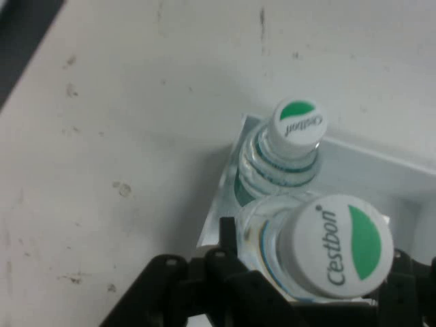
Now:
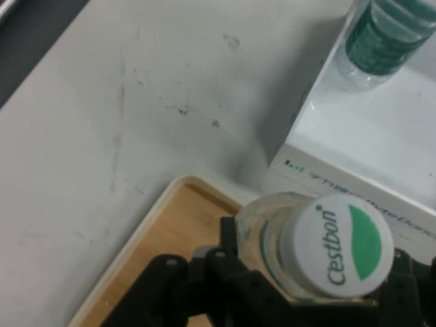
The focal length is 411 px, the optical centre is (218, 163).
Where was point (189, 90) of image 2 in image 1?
[80, 254]
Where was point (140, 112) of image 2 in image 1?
[28, 289]
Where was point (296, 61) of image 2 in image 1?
[192, 201]
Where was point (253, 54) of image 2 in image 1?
[146, 200]
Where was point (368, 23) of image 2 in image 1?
[240, 185]
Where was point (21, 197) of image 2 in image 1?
out of view
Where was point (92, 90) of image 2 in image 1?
out of view
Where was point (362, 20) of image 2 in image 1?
[236, 178]
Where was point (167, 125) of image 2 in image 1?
[59, 300]
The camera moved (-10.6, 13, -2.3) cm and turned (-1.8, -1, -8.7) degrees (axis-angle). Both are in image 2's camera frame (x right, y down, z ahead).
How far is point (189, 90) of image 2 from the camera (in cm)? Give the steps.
Same point in image 1: (80, 254)
Lens distortion: small
Without the rotation = (80, 254) rotated by (1.8, 1, 8.7) degrees = (78, 219)
Shift in y = 219 − 90 = 129 px
Pixels from centre = 219 − 163 = 56 px
Depth = (focal length × move down − pixels from centre × move ahead) ÷ shift = (411 × 13 − 56 × (-2.3)) ÷ 129 = (5343 − (-128.8)) ÷ 129 = 5471.8 ÷ 129 = 42.4 cm
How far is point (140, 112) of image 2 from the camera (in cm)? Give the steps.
Same point in image 1: (28, 289)
Lens distortion: small
Without the rotation = (28, 289) rotated by (1.8, 1, 8.7) degrees = (23, 245)
Shift in y = 245 − 112 = 133 px
Pixels from centre = 245 − 163 = 82 px
Depth = (focal length × move down − pixels from centre × move ahead) ÷ shift = (411 × 13 − 82 × (-2.3)) ÷ 133 = (5343 − (-188.6)) ÷ 133 = 5531.6 ÷ 133 = 41.6 cm
